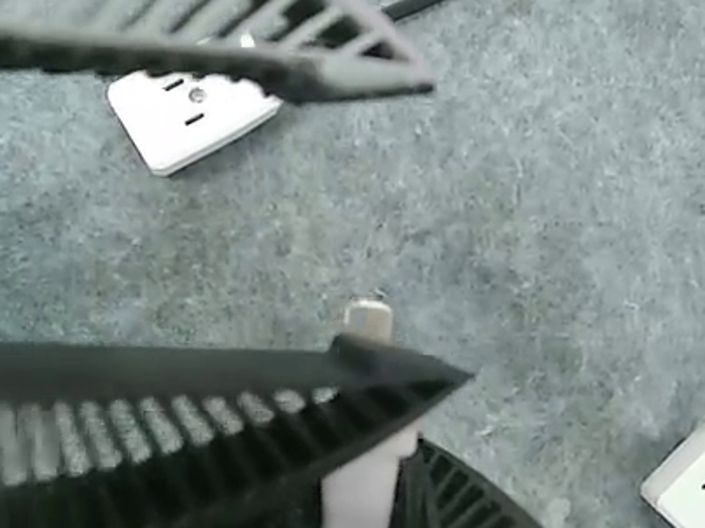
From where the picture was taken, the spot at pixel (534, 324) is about 28 centimeters away.
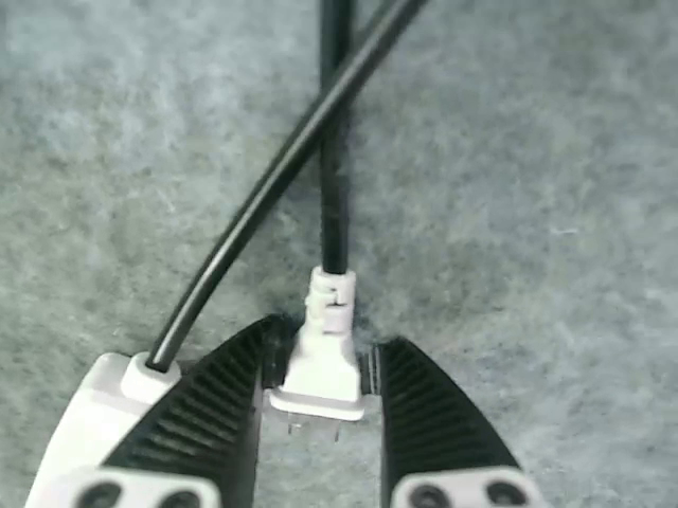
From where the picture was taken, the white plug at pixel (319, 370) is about 11 centimeters away.
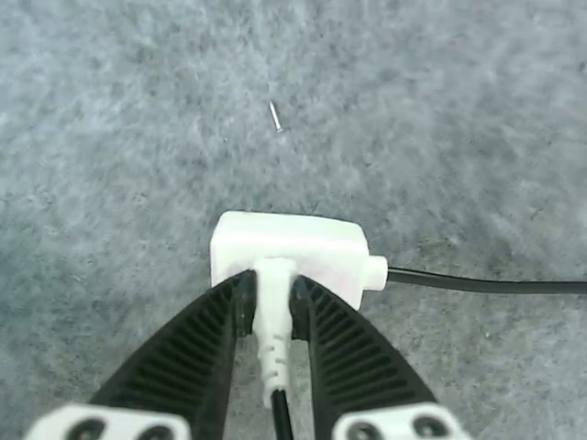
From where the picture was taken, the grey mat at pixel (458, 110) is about 14 centimeters away.
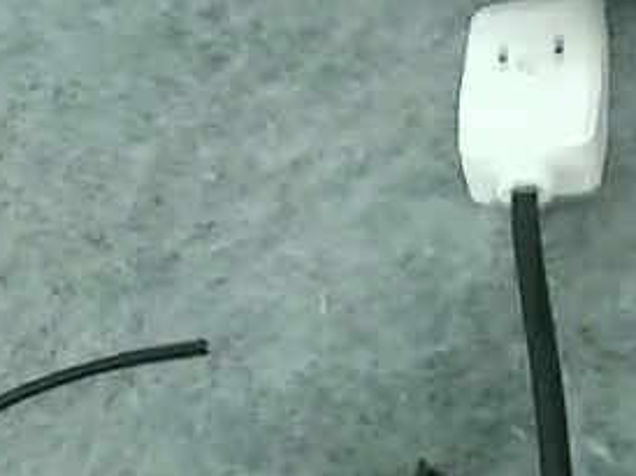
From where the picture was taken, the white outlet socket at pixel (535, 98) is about 23 centimeters away.
